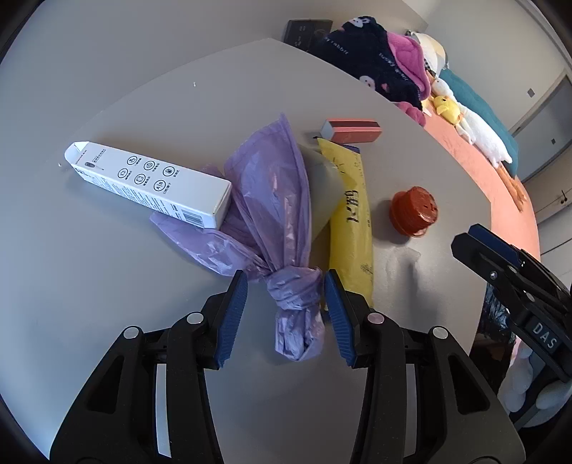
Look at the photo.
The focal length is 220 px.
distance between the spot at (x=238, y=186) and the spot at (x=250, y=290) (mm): 65
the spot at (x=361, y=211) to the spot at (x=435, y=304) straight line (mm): 120
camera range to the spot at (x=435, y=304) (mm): 160
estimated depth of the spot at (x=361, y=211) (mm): 143
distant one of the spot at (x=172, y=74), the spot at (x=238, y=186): spot at (x=172, y=74)
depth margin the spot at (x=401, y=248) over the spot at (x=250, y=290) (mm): 38
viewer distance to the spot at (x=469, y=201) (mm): 234
